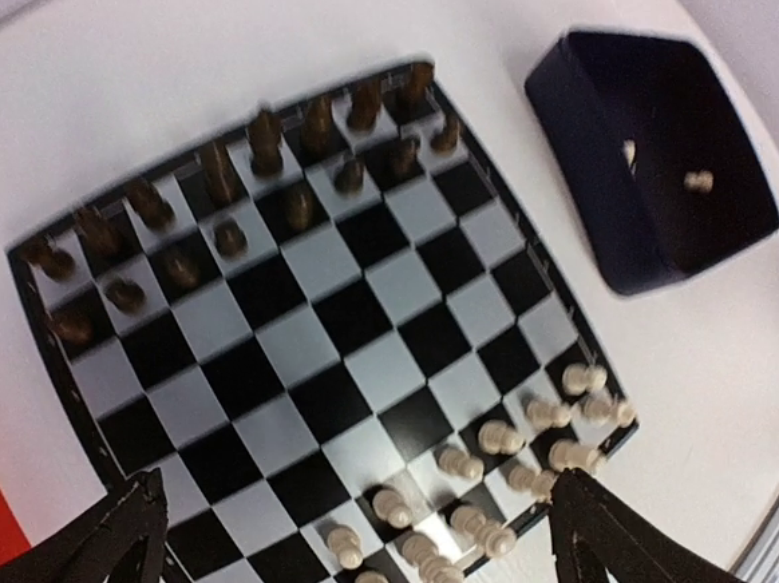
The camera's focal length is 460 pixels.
If the dark tray at <647, 111> swapped spots with whatever lies at the centre of the frame, would the dark tray at <647, 111> head left or right?
=> Left.
Which side, right or left, should the arm veer to avoid clipping the dark tray at <647, 111>?
=> Left.
